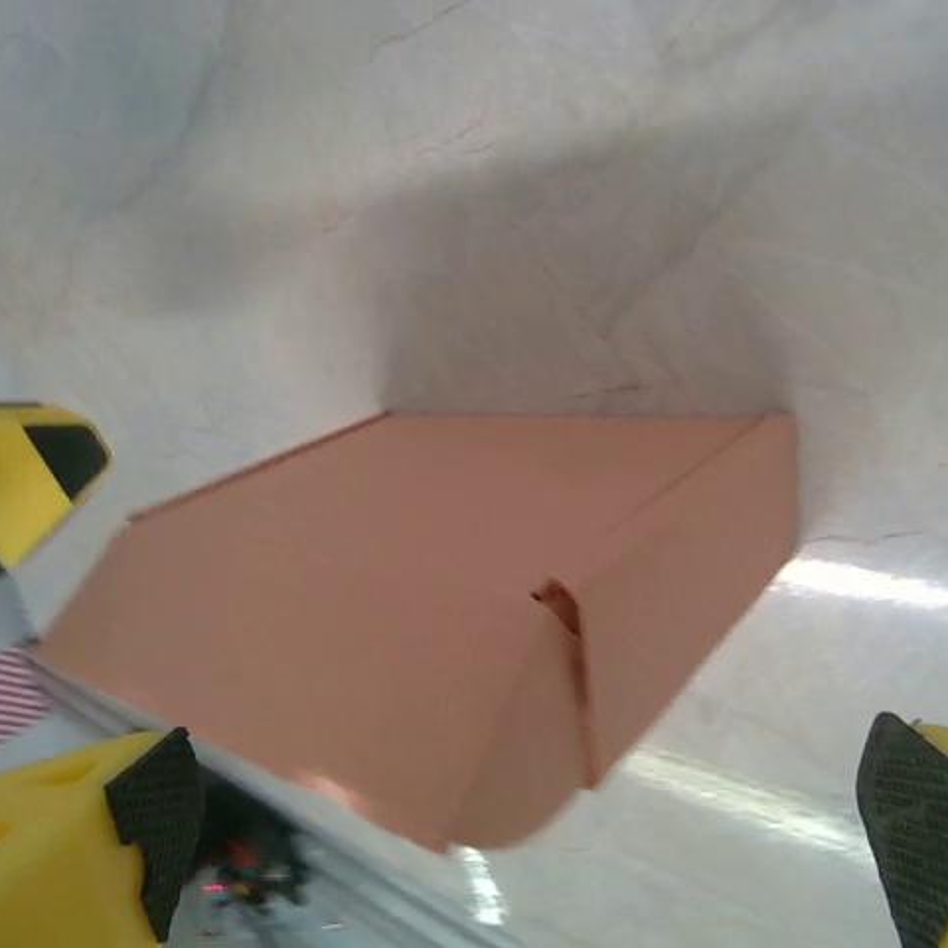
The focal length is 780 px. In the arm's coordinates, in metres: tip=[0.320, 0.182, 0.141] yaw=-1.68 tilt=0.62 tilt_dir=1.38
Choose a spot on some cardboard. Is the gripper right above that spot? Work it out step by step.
Cardboard: at (429, 617)
Where the gripper would land: (840, 440)
Error right in the image ≈ -0.039 m
Error up in the image ≈ -0.007 m
Image right, in the arm's axes = (cos(yaw), sin(yaw)) = (cos(-1.68), sin(-1.68)) = (-0.109, -0.994)
Image up, in the arm's axes = (-sin(yaw), cos(yaw)) = (0.994, -0.109)
Move = error right × image right + error up × image up = -0.039 × (-0.109, -0.994) + (-0.007) × (0.994, -0.109) = (-0.003, 0.040) m
New position = tip + move = (0.320, 0.182) + (-0.003, 0.040) = (0.317, 0.222) m
Length of the move = √((-0.003)² + 0.040²) = 0.040 m
Lined up (within 0.02 m)? 0.040 ≥ 0.02, so no
